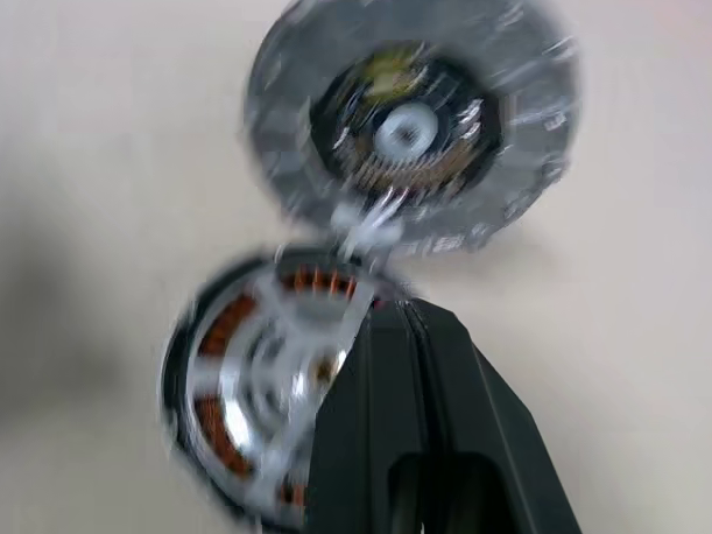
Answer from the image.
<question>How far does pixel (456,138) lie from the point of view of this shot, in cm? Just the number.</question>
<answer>13.7</answer>
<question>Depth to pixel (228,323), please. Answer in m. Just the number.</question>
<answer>0.146</answer>
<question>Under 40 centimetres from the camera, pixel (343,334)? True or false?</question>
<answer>true</answer>
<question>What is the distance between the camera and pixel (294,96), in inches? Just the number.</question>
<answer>4.9</answer>
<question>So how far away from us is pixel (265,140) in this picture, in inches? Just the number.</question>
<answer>5.2</answer>
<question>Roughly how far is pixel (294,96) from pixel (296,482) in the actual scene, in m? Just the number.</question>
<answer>0.107</answer>
